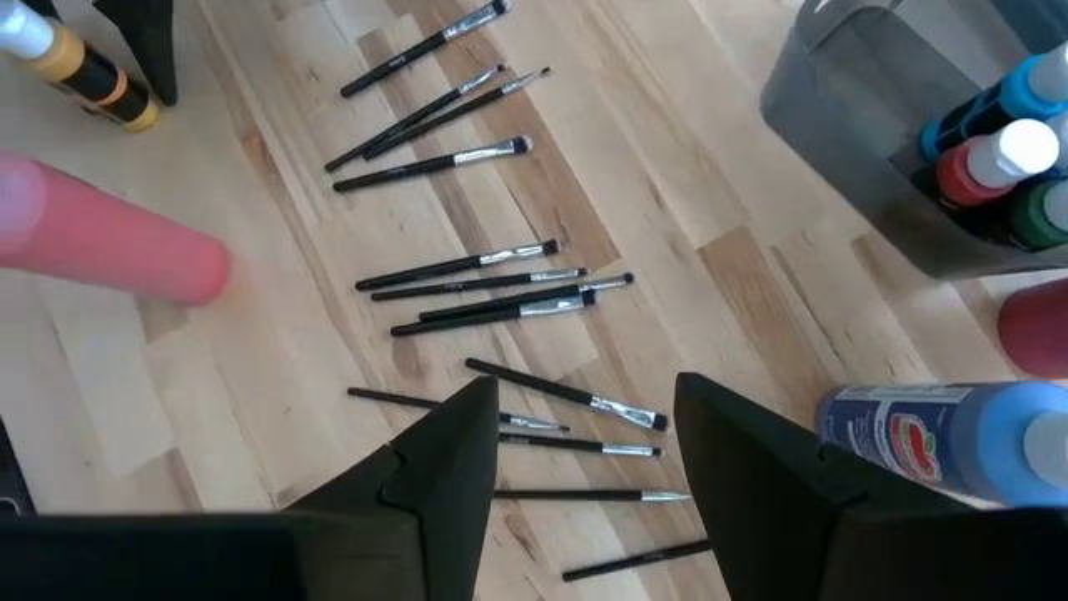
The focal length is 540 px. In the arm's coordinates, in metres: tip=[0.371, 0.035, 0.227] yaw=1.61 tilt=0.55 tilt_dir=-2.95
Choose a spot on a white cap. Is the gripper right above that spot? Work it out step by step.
White cap: pixel (1010, 156)
Going straight down, the gripper lands at: (597, 400)
Offset right in the image ≈ 0.196 m
Offset up in the image ≈ 0.113 m
Image right, in the arm's axes = (cos(yaw), sin(yaw)) = (cos(1.61), sin(1.61)) = (-0.039, 0.999)
Image up, in the arm's axes = (-sin(yaw), cos(yaw)) = (-0.999, -0.039)
Move = offset right * image right + offset up * image up = 0.196 * (-0.039, 0.999) + 0.113 * (-0.999, -0.039) = (-0.121, 0.191) m
Goal = tip + move = (0.371, 0.035) + (-0.121, 0.191) = (0.250, 0.226) m
Distance to move = sqrt((-0.121)^2 + 0.191^2) = 0.226 m
Lined up (within 0.02 m)? 0.226 >= 0.02, so no
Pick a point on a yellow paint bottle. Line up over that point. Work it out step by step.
Yellow paint bottle: pixel (42, 42)
Going straight down, the gripper lands at: (597, 400)
Offset right in the image ≈ -0.306 m
Offset up in the image ≈ 0.194 m
Image right, in the arm's axes = (cos(yaw), sin(yaw)) = (cos(1.61), sin(1.61)) = (-0.039, 0.999)
Image up, in the arm's axes = (-sin(yaw), cos(yaw)) = (-0.999, -0.039)
Move = offset right * image right + offset up * image up = -0.306 * (-0.039, 0.999) + 0.194 * (-0.999, -0.039) = (-0.182, -0.313) m
Goal = tip + move = (0.371, 0.035) + (-0.182, -0.313) = (0.189, -0.278) m
Distance to move = sqrt((-0.182)^2 + (-0.313)^2) = 0.362 m
Lined up before the move (within 0.02 m)? 0.362 >= 0.02, so no
